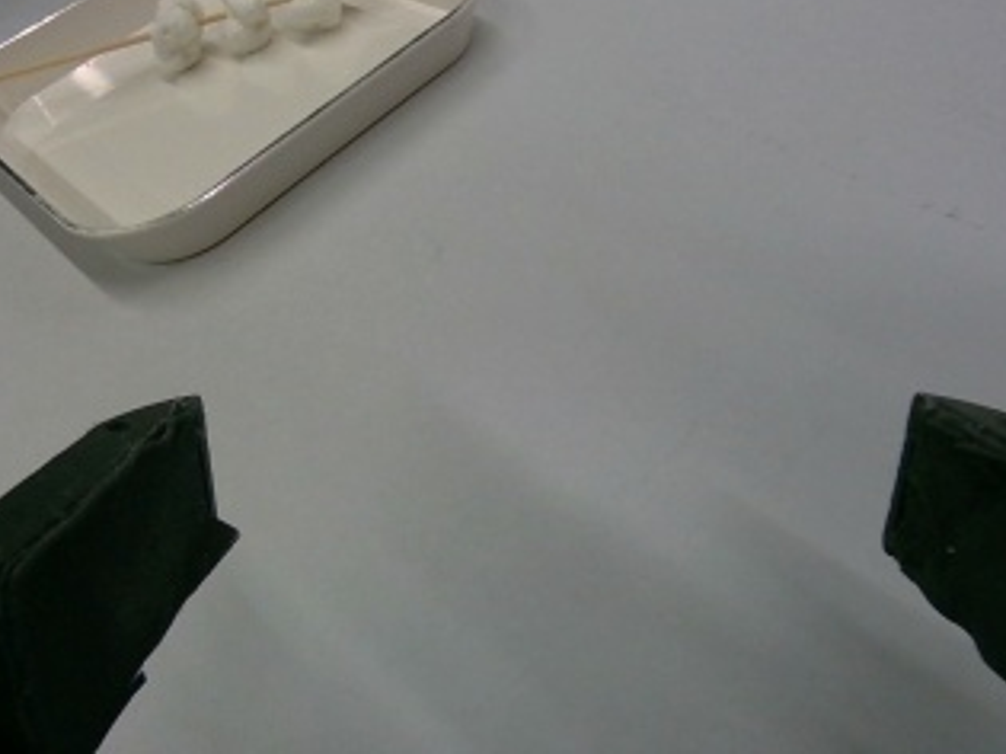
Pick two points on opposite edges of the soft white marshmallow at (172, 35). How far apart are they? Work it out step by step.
Physical span ~ 1.9 cm
Endpoints: (151, 35), (202, 35)
Span in pixels = 202 - 151 = 51 px
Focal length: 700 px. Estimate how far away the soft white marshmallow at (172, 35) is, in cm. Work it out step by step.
Depth = focal length * physical span / span in pixels = 700 * 1.9 / 51 = 26.1 cm
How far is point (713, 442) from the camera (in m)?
0.132
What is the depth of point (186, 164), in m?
0.214
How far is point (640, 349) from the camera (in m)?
0.147
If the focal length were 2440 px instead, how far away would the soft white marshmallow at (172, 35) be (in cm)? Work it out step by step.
Depth = focal length * physical span / span in pixels = 2440 * 1.9 / 51 = 90.9 cm
